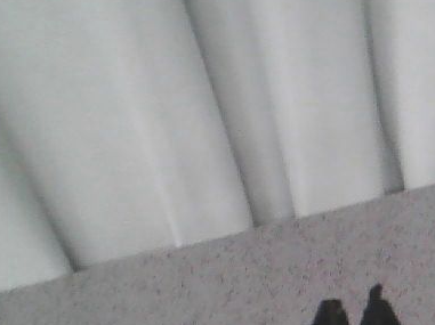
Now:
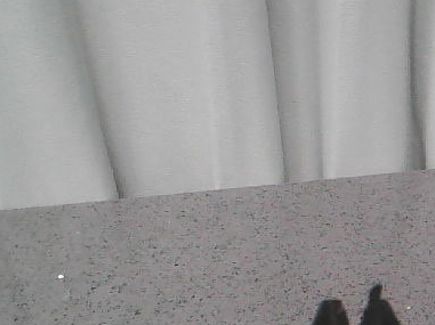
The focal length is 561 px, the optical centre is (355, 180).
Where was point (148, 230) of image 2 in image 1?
[108, 312]
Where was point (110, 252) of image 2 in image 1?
out of view
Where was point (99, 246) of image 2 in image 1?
out of view
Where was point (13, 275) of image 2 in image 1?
out of view
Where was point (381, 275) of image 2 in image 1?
out of view
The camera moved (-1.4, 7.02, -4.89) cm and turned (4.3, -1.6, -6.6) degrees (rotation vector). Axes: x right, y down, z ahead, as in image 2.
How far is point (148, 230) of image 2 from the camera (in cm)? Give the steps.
Match in image 1: (108, 312)
Lens distortion: small
Without the rotation = (108, 312) rotated by (-4.3, 1.6, 6.6) degrees = (106, 326)
Parallax in y = 326 - 230 = 96 px
Pixels from centre = 326 - 180 = 146 px
Depth = (focal length * move down - pixels from centre * move ahead) / parallax = (561 * 7.02 - 146 * (-4.89)) / 96 = (3938.22 - (-713.94)) / 96 = 4652.16 / 96 = 48.5 cm
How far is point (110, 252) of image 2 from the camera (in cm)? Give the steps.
Match in image 1: out of view, so can't triangulate
Estimated depth: about 46.1 cm
